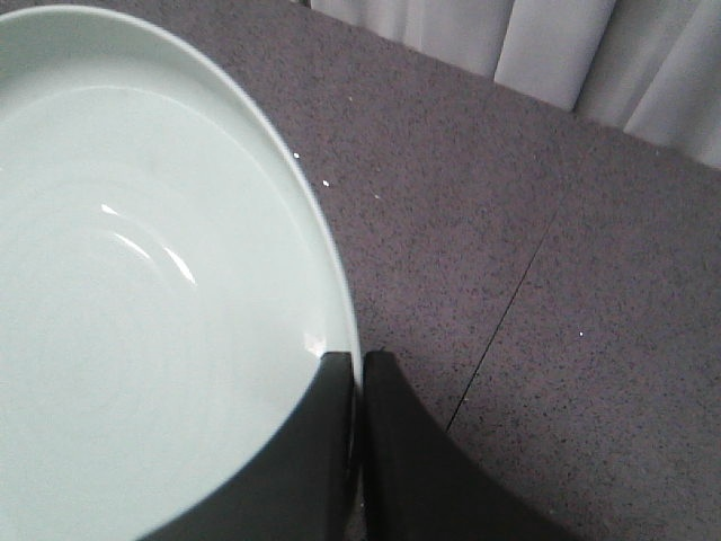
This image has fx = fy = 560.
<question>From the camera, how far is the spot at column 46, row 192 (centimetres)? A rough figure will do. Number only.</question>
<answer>16</answer>
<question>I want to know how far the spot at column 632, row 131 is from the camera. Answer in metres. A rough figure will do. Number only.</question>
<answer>0.59</answer>
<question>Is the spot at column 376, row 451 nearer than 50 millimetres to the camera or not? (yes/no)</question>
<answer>No</answer>
